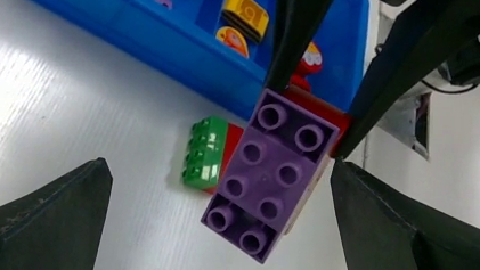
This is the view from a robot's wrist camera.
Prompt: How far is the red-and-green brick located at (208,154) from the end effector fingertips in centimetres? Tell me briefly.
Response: Around 26.0 centimeters to the red-and-green brick located at (208,154).

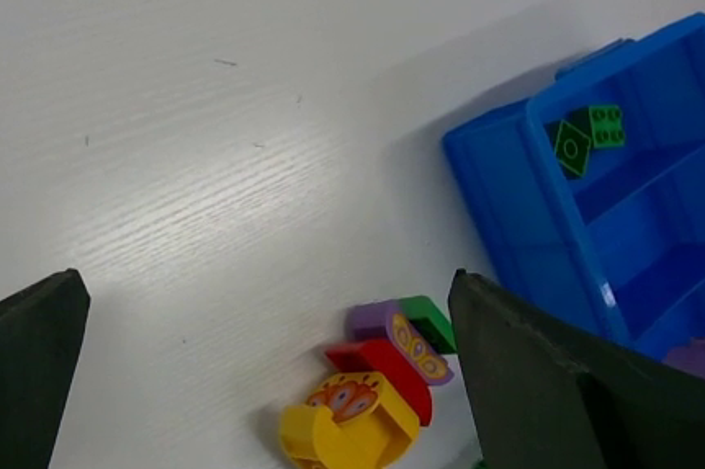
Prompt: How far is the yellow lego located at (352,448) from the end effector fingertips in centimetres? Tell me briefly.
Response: Around 20.7 centimeters to the yellow lego located at (352,448).

